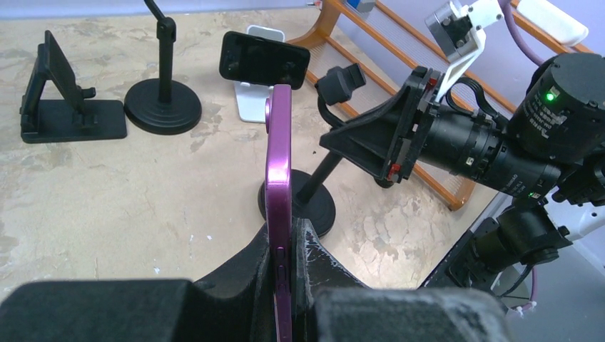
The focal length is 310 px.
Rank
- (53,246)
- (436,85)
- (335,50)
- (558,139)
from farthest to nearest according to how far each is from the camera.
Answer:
(335,50) → (53,246) → (436,85) → (558,139)

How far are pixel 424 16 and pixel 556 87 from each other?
65.8 cm

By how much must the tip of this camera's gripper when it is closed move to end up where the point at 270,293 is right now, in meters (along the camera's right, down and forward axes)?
(-0.005, 0.016, -0.044)

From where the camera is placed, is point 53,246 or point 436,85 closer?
point 436,85

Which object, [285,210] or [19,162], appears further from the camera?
[19,162]

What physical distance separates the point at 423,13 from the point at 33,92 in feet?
2.546

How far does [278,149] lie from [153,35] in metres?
0.611

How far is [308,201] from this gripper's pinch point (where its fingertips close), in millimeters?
277

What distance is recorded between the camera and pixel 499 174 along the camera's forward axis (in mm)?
253

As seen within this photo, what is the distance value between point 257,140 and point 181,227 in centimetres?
19.6

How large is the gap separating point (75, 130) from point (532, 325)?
753mm

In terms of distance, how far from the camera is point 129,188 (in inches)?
15.52

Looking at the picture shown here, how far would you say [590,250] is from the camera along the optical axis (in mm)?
666

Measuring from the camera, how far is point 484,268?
0.521 meters

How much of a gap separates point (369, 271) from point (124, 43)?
567 millimetres

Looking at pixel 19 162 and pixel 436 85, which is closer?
pixel 436 85

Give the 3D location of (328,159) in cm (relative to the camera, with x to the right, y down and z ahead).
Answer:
(2.5, -1.6, 35.8)

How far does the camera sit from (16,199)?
0.341 m

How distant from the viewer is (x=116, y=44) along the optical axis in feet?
1.732

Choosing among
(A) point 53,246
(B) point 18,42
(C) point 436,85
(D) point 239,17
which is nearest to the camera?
(C) point 436,85

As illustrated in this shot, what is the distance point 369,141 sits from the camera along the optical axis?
302 mm

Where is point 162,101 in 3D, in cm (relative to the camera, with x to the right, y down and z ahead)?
(-22.2, -11.1, 46.8)

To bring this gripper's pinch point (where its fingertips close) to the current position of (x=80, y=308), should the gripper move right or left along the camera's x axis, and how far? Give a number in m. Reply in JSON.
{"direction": "left", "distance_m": 0.016}

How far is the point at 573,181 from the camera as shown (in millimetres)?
256

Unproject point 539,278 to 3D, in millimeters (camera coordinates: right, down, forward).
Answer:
(437, 197, 569)

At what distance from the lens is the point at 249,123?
0.535m

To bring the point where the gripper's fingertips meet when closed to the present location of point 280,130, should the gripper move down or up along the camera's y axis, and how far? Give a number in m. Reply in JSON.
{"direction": "up", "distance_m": 0.040}
